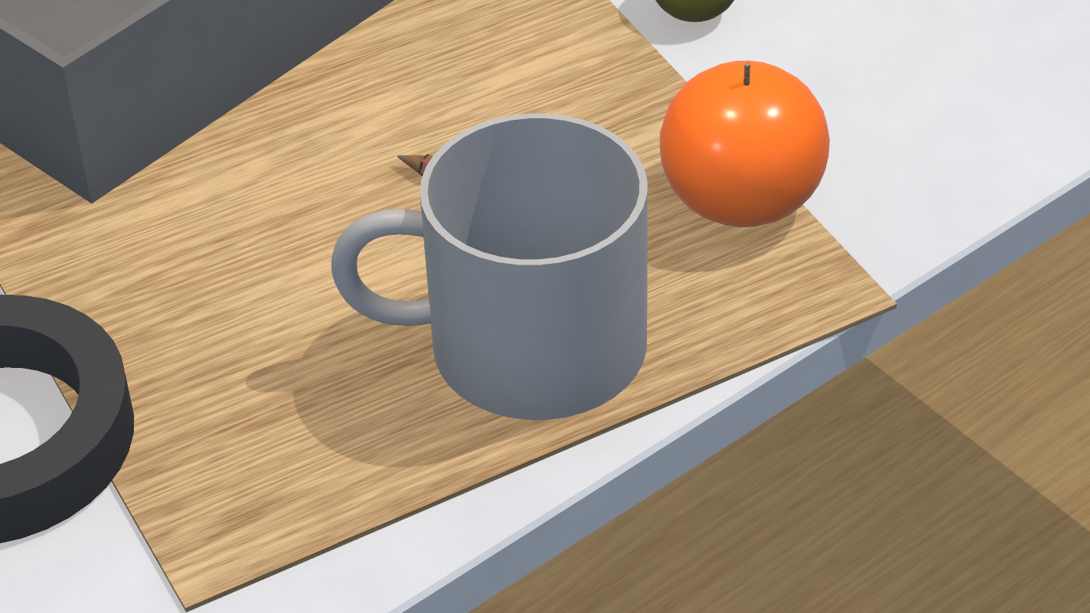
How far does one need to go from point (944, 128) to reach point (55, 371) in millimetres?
397

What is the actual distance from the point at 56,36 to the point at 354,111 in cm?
15.1

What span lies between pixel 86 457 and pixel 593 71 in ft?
1.038

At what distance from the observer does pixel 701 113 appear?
3.285 feet

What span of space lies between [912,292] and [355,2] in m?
0.298

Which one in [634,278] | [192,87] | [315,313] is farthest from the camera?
[192,87]

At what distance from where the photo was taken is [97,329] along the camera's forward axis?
3.190 ft

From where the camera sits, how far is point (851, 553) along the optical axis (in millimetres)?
1902

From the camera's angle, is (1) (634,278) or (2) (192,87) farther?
(2) (192,87)

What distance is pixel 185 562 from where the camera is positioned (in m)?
0.918

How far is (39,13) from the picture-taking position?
3.782ft

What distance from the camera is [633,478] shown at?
3.138 feet

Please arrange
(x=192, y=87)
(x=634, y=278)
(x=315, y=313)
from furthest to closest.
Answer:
(x=192, y=87) → (x=315, y=313) → (x=634, y=278)

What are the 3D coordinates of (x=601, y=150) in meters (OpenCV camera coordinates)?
(0.022, -0.061, 0.963)

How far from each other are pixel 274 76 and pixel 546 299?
0.254 m

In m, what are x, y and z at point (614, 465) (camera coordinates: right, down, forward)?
(0.027, 0.061, 0.949)

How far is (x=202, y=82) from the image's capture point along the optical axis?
108.0 cm

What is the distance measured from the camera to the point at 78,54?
101.5 centimetres

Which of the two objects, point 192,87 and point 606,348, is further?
point 192,87

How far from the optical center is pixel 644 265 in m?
0.949

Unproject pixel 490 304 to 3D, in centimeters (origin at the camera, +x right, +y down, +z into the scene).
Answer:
(-2.1, -0.1, 92.4)

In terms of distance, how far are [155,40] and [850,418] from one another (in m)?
1.063
